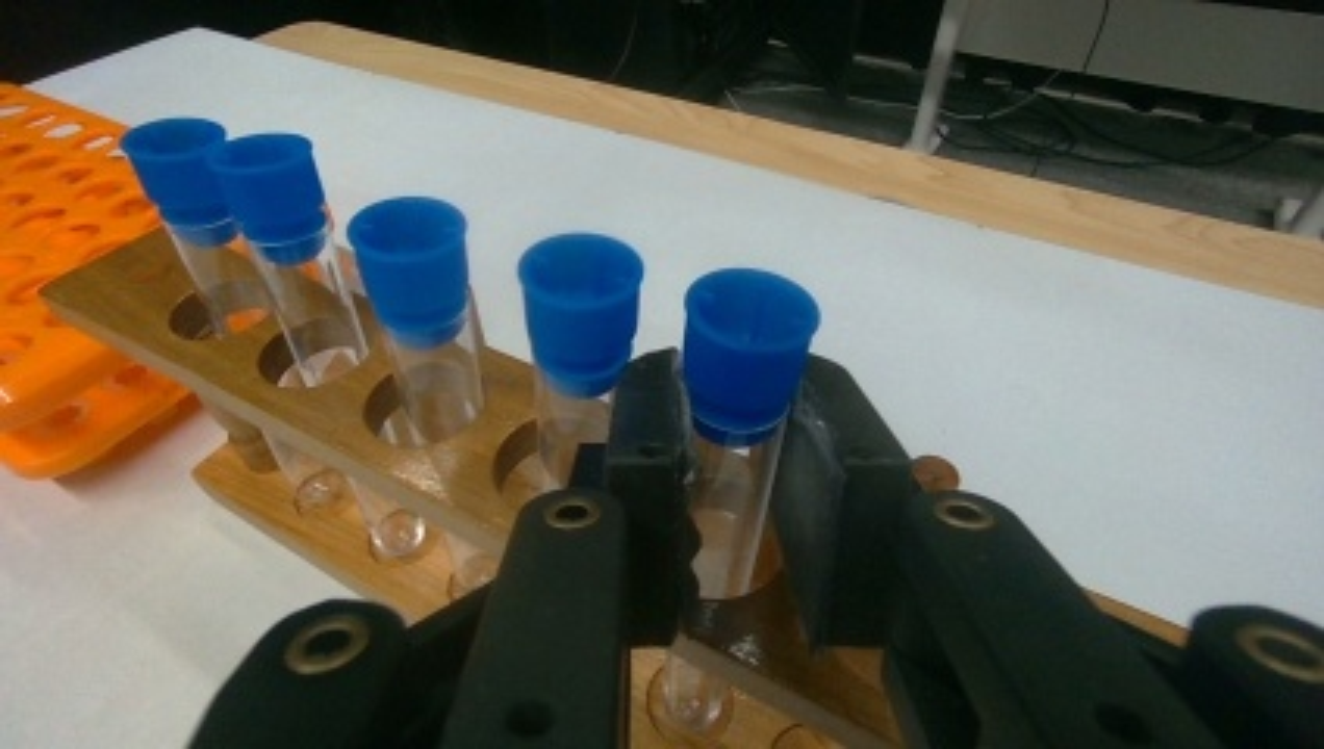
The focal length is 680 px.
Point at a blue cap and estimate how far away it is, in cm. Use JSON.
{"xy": [582, 273], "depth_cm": 7.9}
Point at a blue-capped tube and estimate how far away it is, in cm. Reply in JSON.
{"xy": [407, 232], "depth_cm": 10.0}
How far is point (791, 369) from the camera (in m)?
0.075
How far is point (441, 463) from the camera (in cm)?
11.6
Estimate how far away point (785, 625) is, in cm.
8.7
